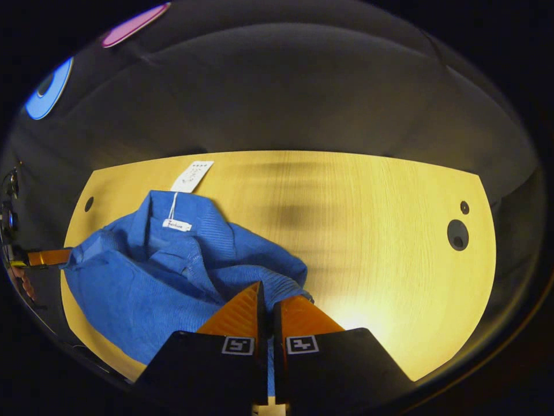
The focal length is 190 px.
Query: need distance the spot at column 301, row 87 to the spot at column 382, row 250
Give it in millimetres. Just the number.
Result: 251
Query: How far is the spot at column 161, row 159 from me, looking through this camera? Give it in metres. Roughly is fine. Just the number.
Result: 0.36
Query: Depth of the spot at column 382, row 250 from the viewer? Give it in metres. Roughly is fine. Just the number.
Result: 0.21
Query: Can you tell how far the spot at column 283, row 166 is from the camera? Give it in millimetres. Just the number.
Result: 293
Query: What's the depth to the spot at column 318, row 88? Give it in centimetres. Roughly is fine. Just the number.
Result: 18
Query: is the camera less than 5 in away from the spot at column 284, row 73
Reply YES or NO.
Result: NO
